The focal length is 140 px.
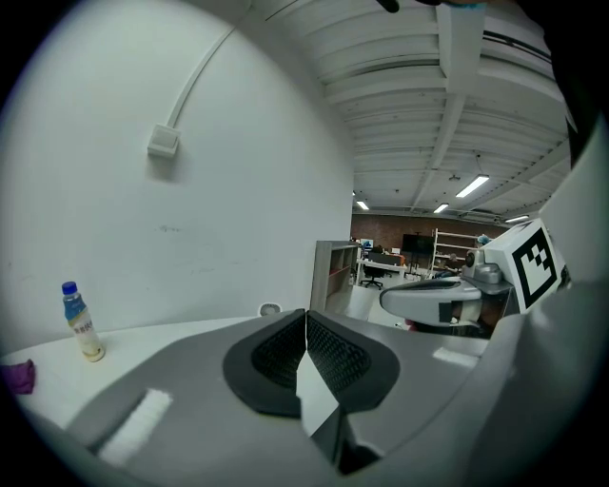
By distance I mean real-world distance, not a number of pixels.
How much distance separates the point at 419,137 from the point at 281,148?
92.61 inches

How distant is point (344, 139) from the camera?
5.398 feet

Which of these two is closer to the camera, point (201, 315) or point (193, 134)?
point (193, 134)

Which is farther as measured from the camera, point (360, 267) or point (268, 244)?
point (360, 267)

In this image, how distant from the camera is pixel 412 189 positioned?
3799 millimetres

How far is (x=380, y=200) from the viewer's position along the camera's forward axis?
16.838 ft

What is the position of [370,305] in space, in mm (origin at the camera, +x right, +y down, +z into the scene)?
(693, 679, 1360)

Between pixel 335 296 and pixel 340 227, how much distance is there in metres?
0.80

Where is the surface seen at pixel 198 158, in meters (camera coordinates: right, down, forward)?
(-0.381, -0.298, 0.402)

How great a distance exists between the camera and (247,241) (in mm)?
639

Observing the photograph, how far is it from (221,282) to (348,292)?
60.47 inches

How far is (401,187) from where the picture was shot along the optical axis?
152.89 inches

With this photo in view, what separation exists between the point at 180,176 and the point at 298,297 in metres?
1.01

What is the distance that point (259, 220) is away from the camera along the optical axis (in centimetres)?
68.2

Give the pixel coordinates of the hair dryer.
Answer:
[270,308]

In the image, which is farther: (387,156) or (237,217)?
(387,156)

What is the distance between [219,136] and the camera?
1.452 feet

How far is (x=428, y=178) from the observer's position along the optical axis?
2651mm
